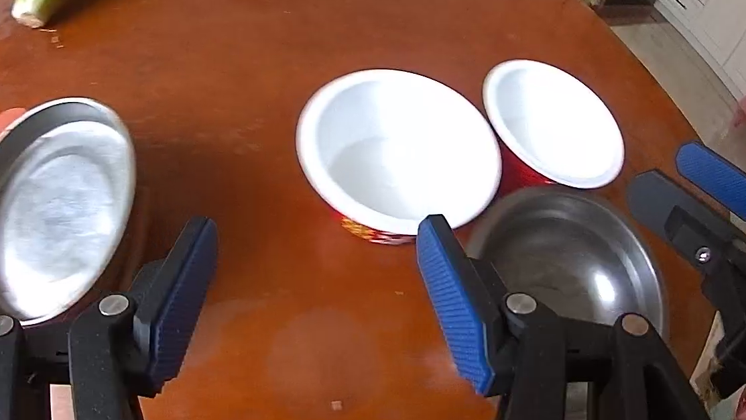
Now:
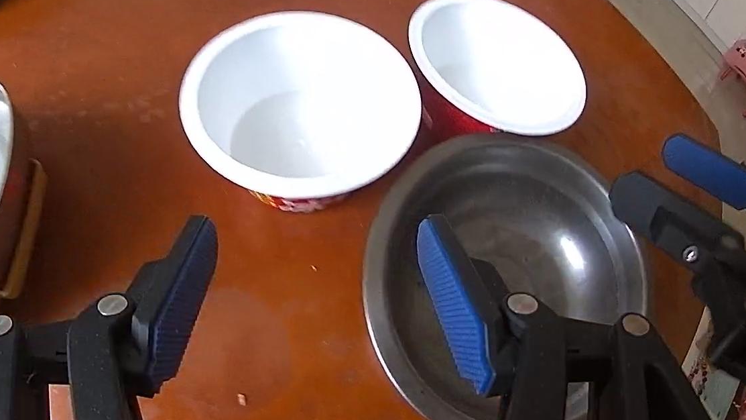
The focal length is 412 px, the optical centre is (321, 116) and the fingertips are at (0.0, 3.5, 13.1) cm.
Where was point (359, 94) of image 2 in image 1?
[441, 146]
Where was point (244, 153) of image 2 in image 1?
[347, 190]
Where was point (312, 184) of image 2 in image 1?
[403, 222]
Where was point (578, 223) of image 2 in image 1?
[610, 261]
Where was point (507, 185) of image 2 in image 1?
[555, 228]
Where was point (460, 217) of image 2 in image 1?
[516, 254]
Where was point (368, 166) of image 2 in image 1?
[453, 213]
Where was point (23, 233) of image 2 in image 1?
[132, 252]
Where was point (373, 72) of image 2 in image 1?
[457, 128]
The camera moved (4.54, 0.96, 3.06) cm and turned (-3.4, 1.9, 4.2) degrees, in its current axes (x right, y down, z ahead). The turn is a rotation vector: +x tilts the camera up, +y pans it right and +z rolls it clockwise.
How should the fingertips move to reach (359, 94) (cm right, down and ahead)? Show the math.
In image 1: (441, 146)
Lens distortion: small
Without the rotation = (441, 146) rotated by (3.4, -1.9, -4.2) degrees = (427, 113)
Disparity in x = 427 - 359 = 68 px
Pixels from centre = 427 - 321 = 106 px
Depth = (focal length × move right - pixels from centre × move ahead) / disparity = (412 × 4.54 - 106 × 3.06) / 68 = (1870.48 - 324.36) / 68 = 1546.12 / 68 = 22.7 cm
Right of the camera = (x - centre x) × depth / focal length = (359 - 321) × 22.7 / 412 = 2.1 cm
Down from the camera = (y - centre y) × depth / focal length = (94 - 116) × 22.7 / 412 = -1.2 cm
From the fingertips = (right, down, depth) - fingertips = (2.1, -1.2, 22.7) - (0.0, 3.5, 13.1) = (2.1, -4.7, 9.6) cm
Between the fingers? no
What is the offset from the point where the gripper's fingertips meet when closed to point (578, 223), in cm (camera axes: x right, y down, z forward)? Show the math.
In image 1: (610, 261)
Lens distortion: too large to triangulate
Depth by eye ≈ 17.9 cm
Right of the camera ≈ 13.4 cm
Down from the camera ≈ 5.5 cm
From the fingertips = (right, down, depth) - fingertips = (13.4, 5.5, 17.9) - (0.0, 3.5, 13.1) = (13.4, 2.0, 4.8) cm
Between the fingers? no
